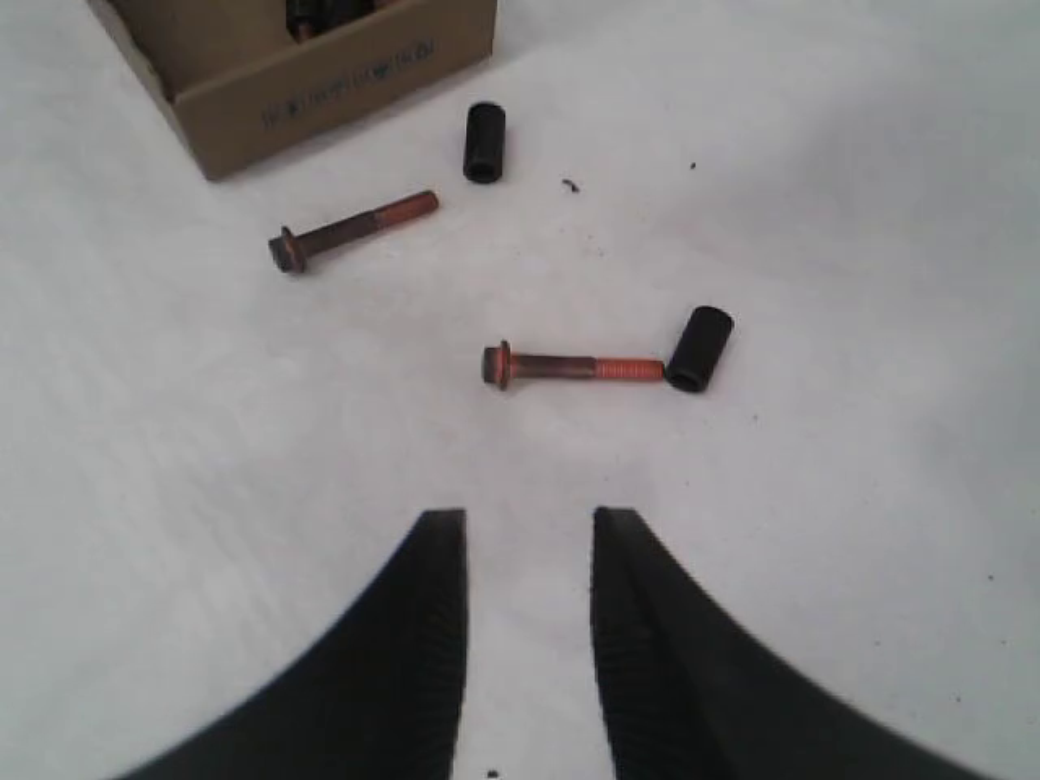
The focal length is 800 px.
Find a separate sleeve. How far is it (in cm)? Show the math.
Position in the image: (483, 143)
Opposite edges: (481, 184), (488, 101)
Span in pixels = sqrt((488 - 481)^2 + (184 - 101)^2) = 83 px
Real span ≈ 3.8 cm
Distance from the camera = focal length * real span / span in pixels = 800 * 3.8 / 83 = 36.6 cm
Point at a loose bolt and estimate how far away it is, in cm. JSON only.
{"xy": [577, 366], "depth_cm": 31.6}
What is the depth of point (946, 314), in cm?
34.8
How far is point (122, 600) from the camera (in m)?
0.28
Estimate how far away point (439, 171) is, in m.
0.36
